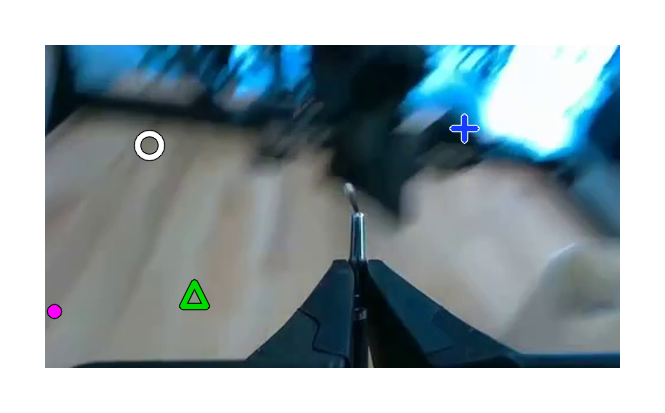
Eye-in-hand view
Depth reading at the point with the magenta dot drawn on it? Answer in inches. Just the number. 11
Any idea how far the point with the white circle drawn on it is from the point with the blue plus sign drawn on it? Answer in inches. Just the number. 15
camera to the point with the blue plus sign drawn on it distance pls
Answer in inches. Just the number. 12
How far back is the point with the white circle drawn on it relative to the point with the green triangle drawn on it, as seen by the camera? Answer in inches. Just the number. 7
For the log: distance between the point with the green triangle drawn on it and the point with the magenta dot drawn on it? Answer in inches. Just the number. 4
